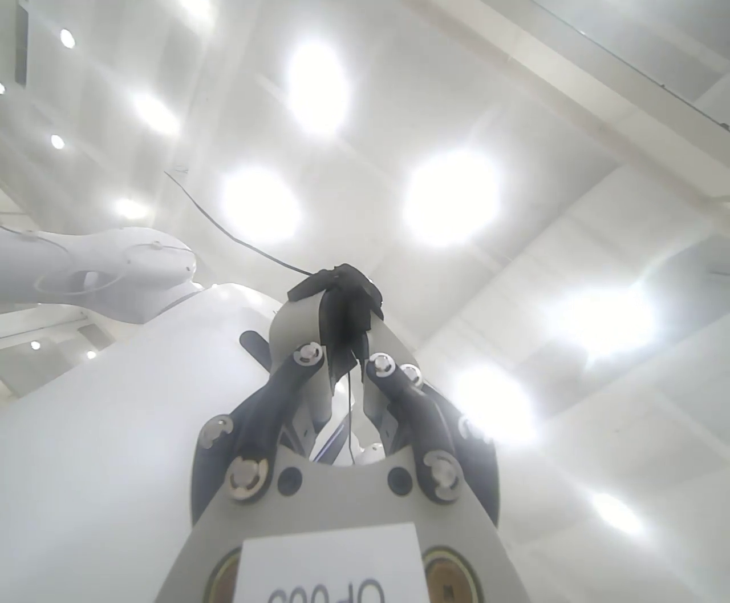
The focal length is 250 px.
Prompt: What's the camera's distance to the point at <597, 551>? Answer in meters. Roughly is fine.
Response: approx. 3.4 m

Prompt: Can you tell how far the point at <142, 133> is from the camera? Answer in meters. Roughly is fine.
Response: approx. 3.9 m

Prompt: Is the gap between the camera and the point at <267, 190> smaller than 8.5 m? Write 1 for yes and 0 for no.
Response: 1

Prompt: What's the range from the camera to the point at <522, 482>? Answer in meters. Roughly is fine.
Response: approx. 3.8 m

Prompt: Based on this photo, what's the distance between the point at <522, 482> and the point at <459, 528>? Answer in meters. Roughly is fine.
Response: approx. 5.3 m

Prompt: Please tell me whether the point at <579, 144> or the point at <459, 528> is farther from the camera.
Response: the point at <579, 144>

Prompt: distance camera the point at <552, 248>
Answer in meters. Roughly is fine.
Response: approx. 4.6 m

